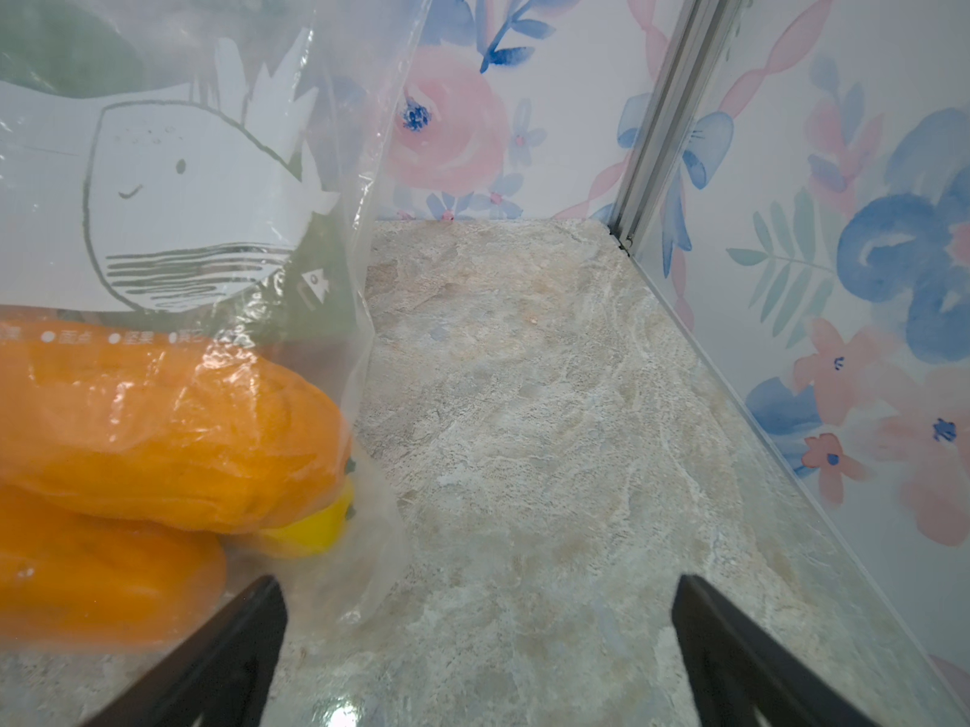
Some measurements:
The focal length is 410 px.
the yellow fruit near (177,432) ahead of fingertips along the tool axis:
4.3 cm
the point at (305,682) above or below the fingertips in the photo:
Below
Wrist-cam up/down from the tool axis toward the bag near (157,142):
Up
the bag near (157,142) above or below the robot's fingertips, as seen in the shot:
Above
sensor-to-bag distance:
14.1 cm
